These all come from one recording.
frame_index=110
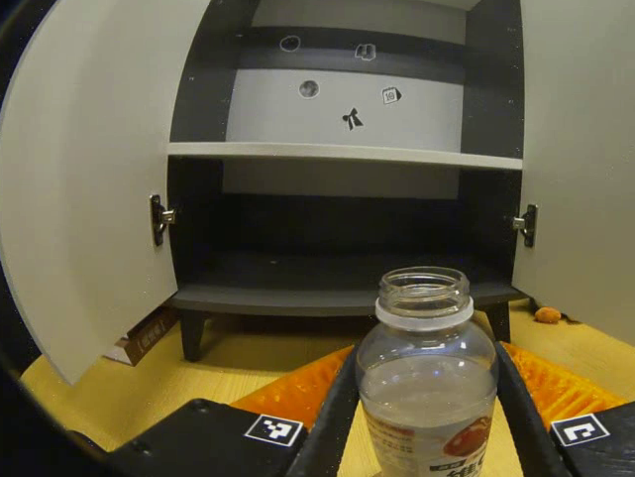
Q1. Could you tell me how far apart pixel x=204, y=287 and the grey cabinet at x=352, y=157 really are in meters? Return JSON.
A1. {"answer_m": 0.267}

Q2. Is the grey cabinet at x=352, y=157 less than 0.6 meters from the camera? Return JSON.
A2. {"answer": true}

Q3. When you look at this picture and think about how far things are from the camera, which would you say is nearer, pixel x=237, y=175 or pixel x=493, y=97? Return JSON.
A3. {"answer": "pixel x=493, y=97"}

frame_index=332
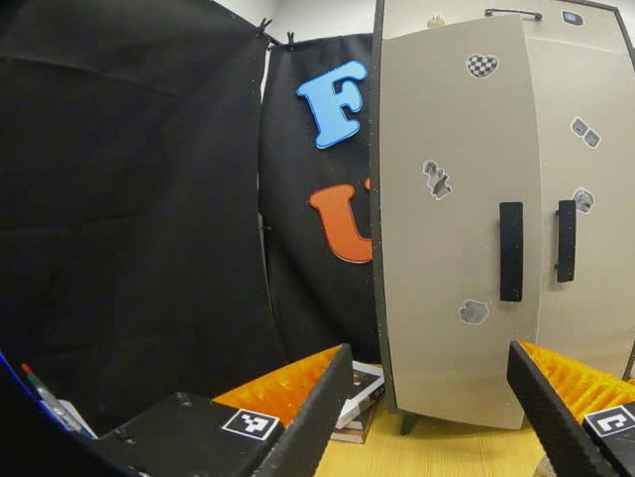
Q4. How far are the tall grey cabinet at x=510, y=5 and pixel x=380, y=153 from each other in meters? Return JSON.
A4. {"answer_m": 0.437}

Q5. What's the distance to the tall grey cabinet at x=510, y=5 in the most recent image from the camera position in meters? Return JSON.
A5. {"answer_m": 0.361}

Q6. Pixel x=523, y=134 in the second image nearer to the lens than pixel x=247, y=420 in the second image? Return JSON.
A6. {"answer": false}

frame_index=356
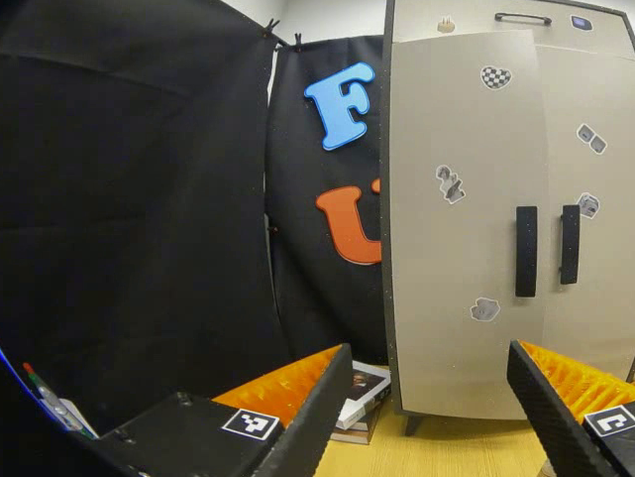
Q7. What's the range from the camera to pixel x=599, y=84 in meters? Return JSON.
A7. {"answer_m": 0.289}

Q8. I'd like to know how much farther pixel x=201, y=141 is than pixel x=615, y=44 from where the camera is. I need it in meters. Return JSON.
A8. {"answer_m": 0.588}

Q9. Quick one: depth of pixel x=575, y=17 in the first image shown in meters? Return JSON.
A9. {"answer_m": 0.182}

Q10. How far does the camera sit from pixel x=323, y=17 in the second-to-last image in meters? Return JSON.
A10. {"answer_m": 1.352}

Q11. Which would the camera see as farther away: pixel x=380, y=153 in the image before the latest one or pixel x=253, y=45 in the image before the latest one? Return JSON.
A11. {"answer": "pixel x=253, y=45 in the image before the latest one"}

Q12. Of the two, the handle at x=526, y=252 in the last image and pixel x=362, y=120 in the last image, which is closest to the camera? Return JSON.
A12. {"answer": "handle at x=526, y=252 in the last image"}

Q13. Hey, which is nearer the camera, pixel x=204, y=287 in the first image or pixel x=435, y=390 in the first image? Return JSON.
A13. {"answer": "pixel x=435, y=390 in the first image"}

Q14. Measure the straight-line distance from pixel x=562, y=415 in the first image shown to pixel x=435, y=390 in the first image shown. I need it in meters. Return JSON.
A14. {"answer_m": 0.047}

